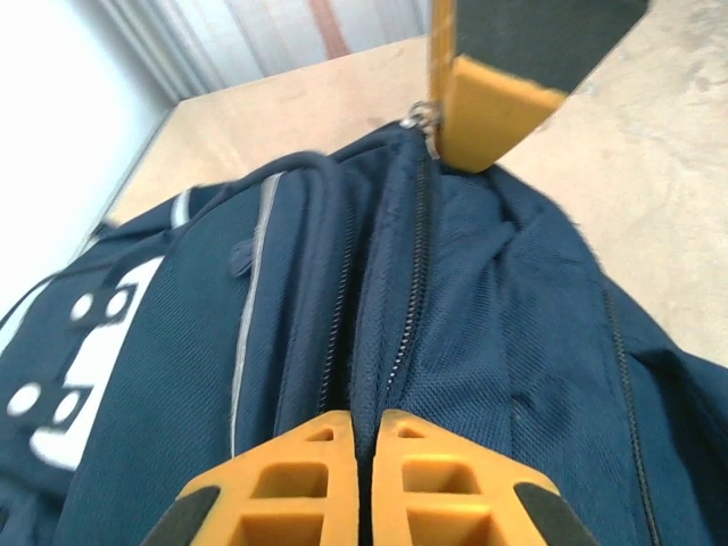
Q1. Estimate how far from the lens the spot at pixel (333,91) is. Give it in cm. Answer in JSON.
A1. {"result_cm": 49.9}

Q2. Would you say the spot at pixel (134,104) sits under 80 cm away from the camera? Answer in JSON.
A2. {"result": true}

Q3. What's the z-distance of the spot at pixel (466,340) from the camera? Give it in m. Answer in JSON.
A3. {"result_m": 0.108}

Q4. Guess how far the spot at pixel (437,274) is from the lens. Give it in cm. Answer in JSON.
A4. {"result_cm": 11.6}

